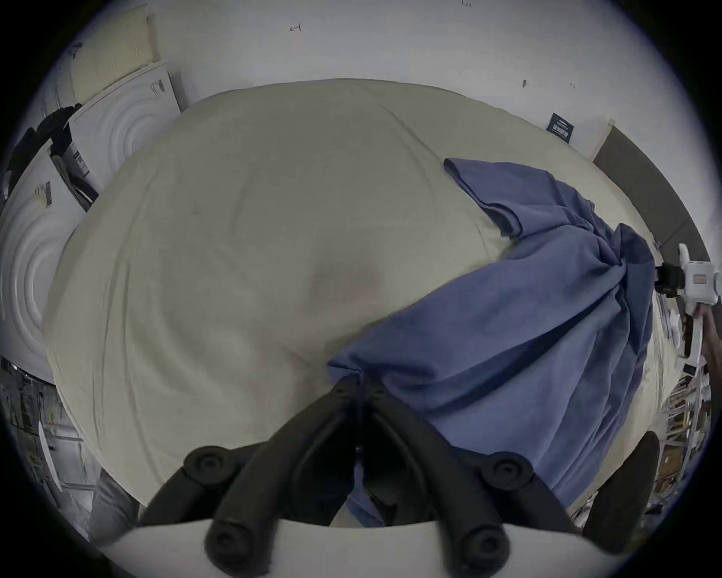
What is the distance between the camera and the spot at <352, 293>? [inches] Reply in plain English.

As far as I can tell, the spot at <352, 293> is 5 in from the camera.

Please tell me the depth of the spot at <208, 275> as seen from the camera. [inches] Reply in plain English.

Along the camera's viewing axis, the spot at <208, 275> is 6 in out.

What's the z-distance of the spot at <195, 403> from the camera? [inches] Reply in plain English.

The estimated depth of the spot at <195, 403> from the camera is 4 in.

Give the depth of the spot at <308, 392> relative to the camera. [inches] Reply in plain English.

The z-distance from the camera to the spot at <308, 392> is 5 in.

